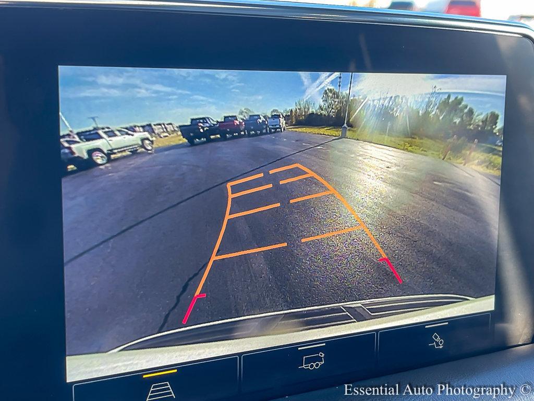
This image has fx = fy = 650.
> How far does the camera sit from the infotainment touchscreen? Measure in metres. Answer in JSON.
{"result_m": 0.240}
